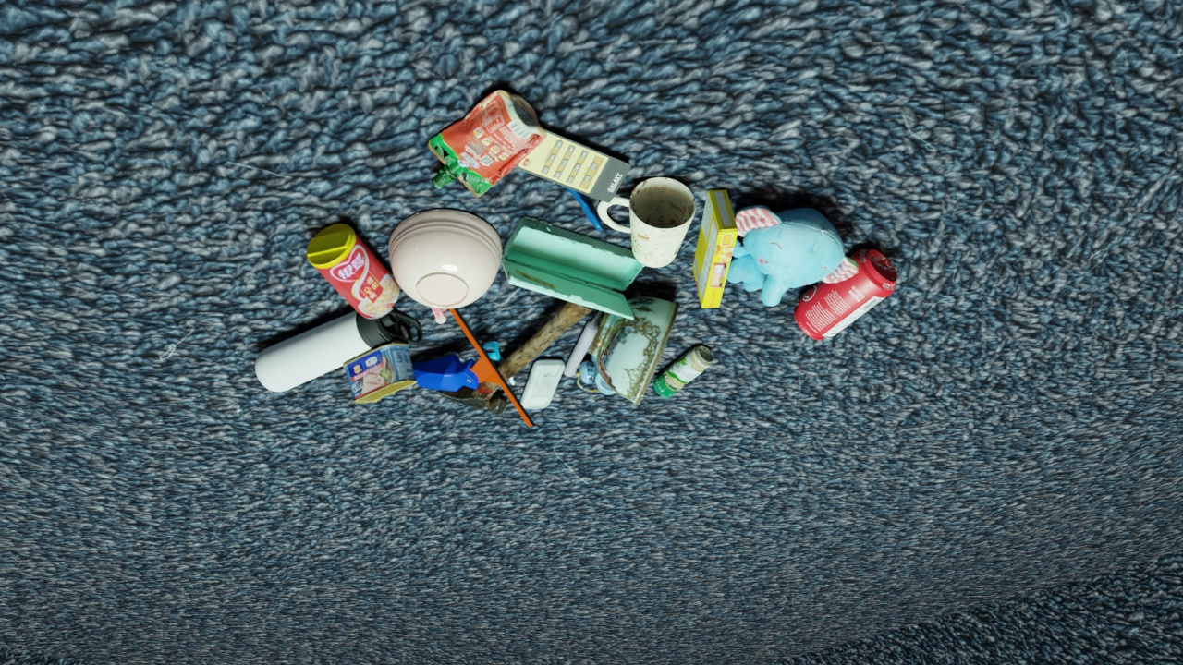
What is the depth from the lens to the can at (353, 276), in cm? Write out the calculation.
Edges: (318, 233), (391, 310)
True size across the line of sight ≈ 13.8 cm
Size in pixels = √((391 − 318)² + (310 − 233)²) = 106 px
Focal length ≈ 850 px
Depth = focal length × true size / size in pixels = 850 × 13.8 / 106 = 110.7 cm
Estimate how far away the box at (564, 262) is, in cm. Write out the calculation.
Edges: (505, 245), (631, 283)
True size across the line of sight ≈ 17.4 cm
Size in pixels = √((631 − 505)² + (283 − 245)²) = 132 px
Depth = focal length × true size / size in pixels = 850 × 17.4 / 132 = 112.0 cm
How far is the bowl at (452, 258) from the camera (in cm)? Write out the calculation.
Edges: (388, 254), (502, 254)
True size across the line of sight ≈ 14.8 cm
Size in pixels = 502 − 388 = 114 px
Depth = focal length × true size / size in pixels = 850 × 14.8 / 114 = 110.4 cm
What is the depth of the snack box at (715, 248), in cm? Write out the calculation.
Edges: (725, 189), (702, 308)
True size across the line of sight ≈ 15.8 cm
Size in pixels = √((725 − 702)² + (308 − 189)²) = 121 px
Depth = focal length × true size / size in pixels = 850 × 15.8 / 121 = 111.0 cm
